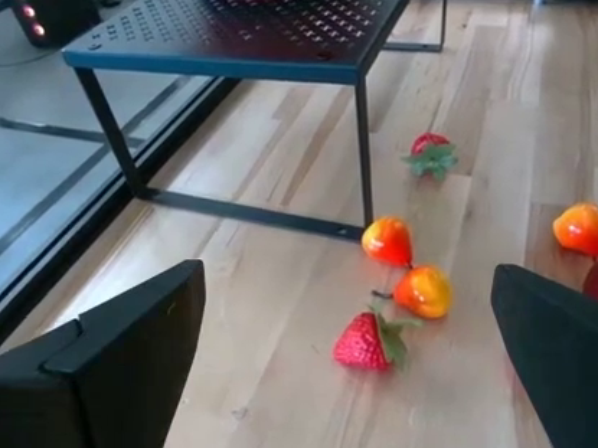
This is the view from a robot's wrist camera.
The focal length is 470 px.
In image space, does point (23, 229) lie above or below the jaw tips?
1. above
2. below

1

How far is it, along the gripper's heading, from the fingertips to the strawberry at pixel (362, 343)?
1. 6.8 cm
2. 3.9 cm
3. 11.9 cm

3

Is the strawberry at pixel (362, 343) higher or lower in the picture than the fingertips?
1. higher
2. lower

2

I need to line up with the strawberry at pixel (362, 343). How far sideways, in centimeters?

Right by 1.7 cm

